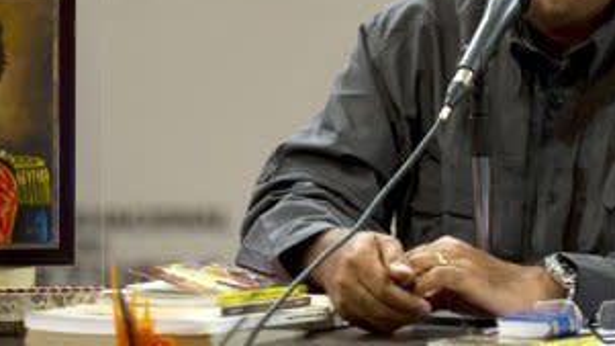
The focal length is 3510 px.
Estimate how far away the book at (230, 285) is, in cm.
448.4
